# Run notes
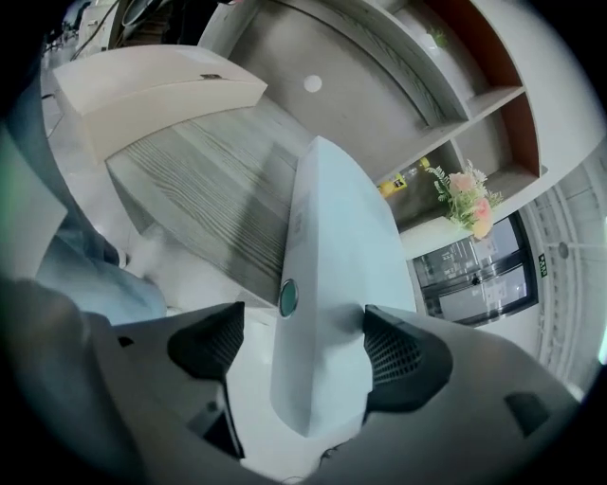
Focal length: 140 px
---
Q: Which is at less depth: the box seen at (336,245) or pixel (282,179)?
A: The box seen at (336,245)
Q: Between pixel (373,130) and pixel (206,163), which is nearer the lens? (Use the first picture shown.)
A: Pixel (206,163)
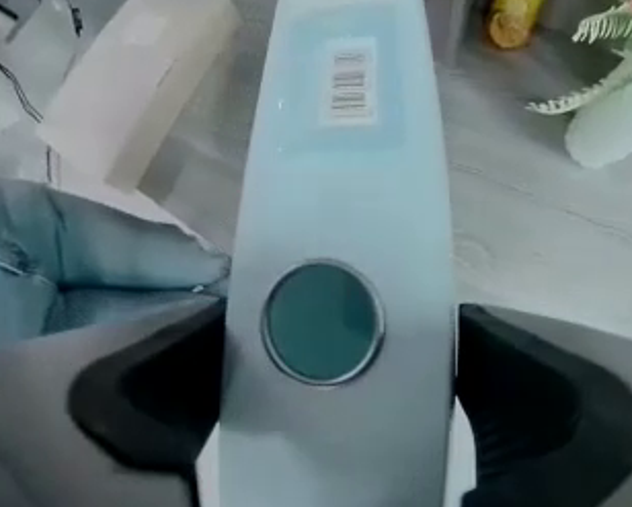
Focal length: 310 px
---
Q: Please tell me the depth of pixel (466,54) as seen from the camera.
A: 309 mm
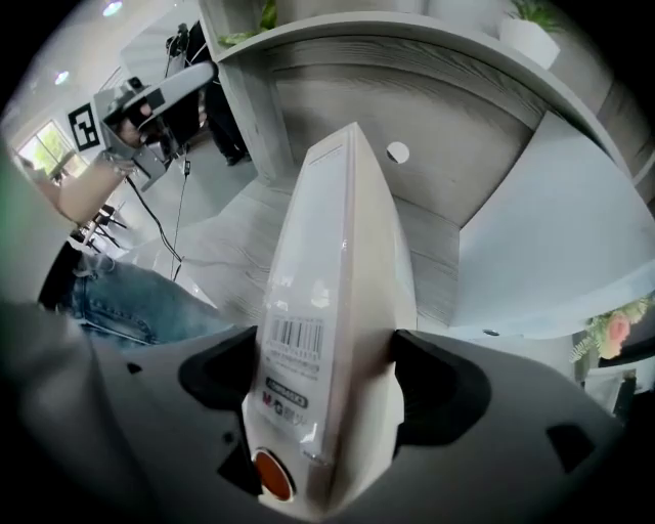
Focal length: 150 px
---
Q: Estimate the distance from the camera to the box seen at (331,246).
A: 74 mm
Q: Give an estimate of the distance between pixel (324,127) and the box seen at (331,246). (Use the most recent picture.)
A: 390 mm
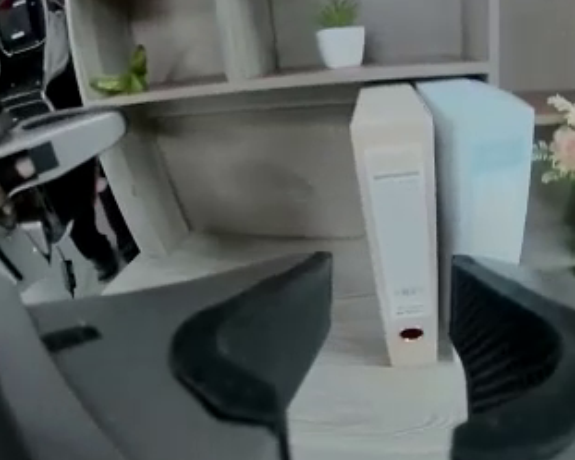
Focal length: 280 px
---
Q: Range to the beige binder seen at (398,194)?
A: 197 mm
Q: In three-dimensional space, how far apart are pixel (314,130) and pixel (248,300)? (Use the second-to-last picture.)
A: 433 mm
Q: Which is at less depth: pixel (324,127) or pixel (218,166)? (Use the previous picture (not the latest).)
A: Pixel (324,127)
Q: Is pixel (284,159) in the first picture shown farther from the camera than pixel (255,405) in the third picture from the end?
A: Yes
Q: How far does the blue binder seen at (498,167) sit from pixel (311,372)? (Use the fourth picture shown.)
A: 351 mm
